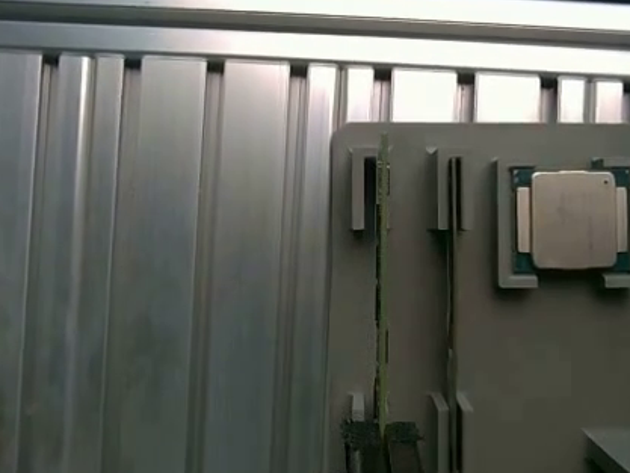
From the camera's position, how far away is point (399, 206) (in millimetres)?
271

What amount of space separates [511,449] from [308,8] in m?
0.23

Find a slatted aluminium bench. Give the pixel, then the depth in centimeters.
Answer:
[97,295], 28.8 centimeters

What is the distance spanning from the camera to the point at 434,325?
0.27m

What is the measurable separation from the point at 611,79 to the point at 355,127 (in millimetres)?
126

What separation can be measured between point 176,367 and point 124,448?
4.4 cm

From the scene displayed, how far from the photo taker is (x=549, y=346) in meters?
0.27

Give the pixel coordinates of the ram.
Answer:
(384, 263)

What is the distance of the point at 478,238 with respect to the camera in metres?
0.27

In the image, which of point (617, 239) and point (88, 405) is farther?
point (88, 405)

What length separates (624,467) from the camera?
232mm

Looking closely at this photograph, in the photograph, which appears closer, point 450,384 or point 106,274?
point 450,384

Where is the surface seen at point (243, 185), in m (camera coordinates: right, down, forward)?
(-0.033, -0.024, 0.283)

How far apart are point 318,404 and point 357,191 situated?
102 millimetres

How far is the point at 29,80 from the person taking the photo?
288 mm

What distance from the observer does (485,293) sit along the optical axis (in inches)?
10.56

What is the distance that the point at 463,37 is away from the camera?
28.3 cm

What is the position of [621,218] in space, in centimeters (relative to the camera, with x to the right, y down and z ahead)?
(13.5, -0.8, 25.3)

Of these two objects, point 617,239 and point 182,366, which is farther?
point 182,366
